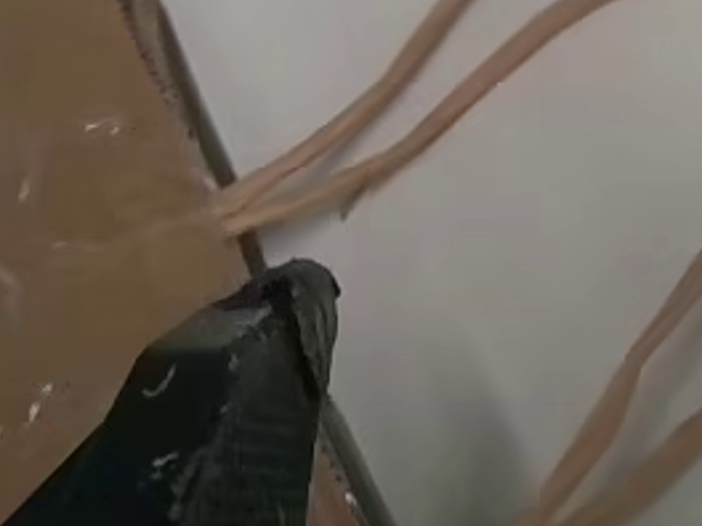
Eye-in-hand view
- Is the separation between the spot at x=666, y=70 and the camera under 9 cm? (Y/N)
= N
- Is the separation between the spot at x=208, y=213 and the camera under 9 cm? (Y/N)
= N
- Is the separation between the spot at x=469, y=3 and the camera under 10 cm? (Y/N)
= N
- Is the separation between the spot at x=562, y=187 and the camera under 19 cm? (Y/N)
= Y
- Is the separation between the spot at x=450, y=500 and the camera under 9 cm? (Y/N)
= N
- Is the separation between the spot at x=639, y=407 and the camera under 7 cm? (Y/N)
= N
